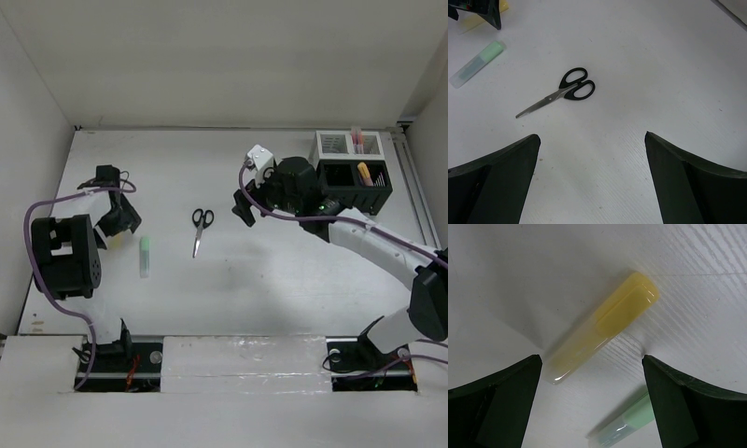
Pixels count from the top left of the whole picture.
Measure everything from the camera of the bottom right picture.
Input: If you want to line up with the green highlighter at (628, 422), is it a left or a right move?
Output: right
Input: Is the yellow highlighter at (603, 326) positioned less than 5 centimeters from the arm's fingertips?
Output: Yes.
